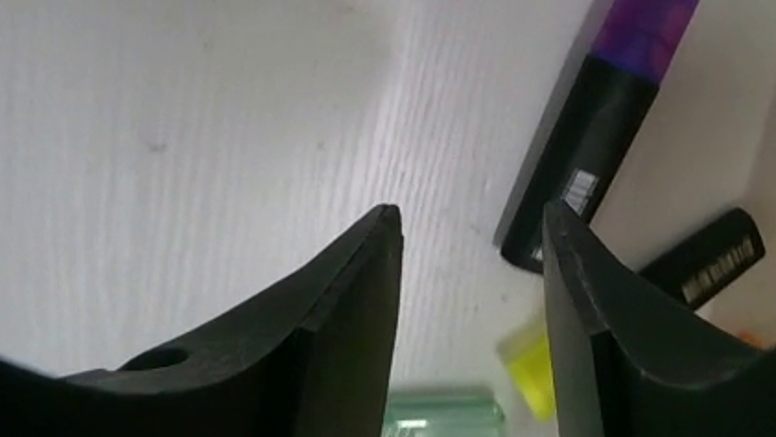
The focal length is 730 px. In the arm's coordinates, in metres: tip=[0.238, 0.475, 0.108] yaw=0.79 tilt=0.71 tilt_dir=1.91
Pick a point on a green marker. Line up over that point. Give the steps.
Green marker: pixel (445, 436)
Spot straight below the gripper: (388, 127)
Offset right in the image ≈ 0.013 m
Offset up in the image ≈ -0.107 m
Image right, in the arm's axes = (cos(yaw), sin(yaw)) = (cos(0.79), sin(0.79)) = (0.704, 0.710)
Image up, in the arm's axes = (-sin(yaw), cos(yaw)) = (-0.710, 0.704)
Move = offset right × image right + offset up × image up = 0.013 × (0.704, 0.710) + (-0.107) × (-0.710, 0.704) = (0.085, -0.066) m
New position = tip + move = (0.238, 0.475) + (0.085, -0.066) = (0.323, 0.409) m
Length of the move = √(0.085² + (-0.066)²) = 0.108 m
Lined up before the move (within 0.02 m)? 0.108 ≥ 0.02, so no
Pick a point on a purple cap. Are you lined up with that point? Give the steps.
Purple cap: pixel (647, 23)
Spot straight below the gripper: (388, 127)
Offset right in the image ≈ 0.079 m
Offset up in the image ≈ 0.029 m
Image right, in the arm's axes = (cos(yaw), sin(yaw)) = (cos(0.79), sin(0.79)) = (0.704, 0.710)
Image up, in the arm's axes = (-sin(yaw), cos(yaw)) = (-0.710, 0.704)
Move = offset right × image right + offset up × image up = 0.079 × (0.704, 0.710) + 0.029 × (-0.710, 0.704) = (0.035, 0.077) m
New position = tip + move = (0.238, 0.475) + (0.035, 0.077) = (0.273, 0.552) m
Length of the move = √(0.035² + 0.077²) = 0.085 m
Lined up (within 0.02 m)? 0.085 ≥ 0.02, so no
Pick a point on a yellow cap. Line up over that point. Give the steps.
Yellow cap: pixel (537, 371)
Spot straight below the gripper: (388, 127)
Offset right in the image ≈ 0.046 m
Offset up in the image ≈ -0.089 m
Image right, in the arm's axes = (cos(yaw), sin(yaw)) = (cos(0.79), sin(0.79)) = (0.704, 0.710)
Image up, in the arm's axes = (-sin(yaw), cos(yaw)) = (-0.710, 0.704)
Move = offset right × image right + offset up × image up = 0.046 × (0.704, 0.710) + (-0.089) × (-0.710, 0.704) = (0.096, -0.030) m
New position = tip + move = (0.238, 0.475) + (0.096, -0.030) = (0.334, 0.445) m
Length of the move = √(0.096² + (-0.030)²) = 0.101 m
Lined up before the move (within 0.02 m)? 0.101 ≥ 0.02, so no
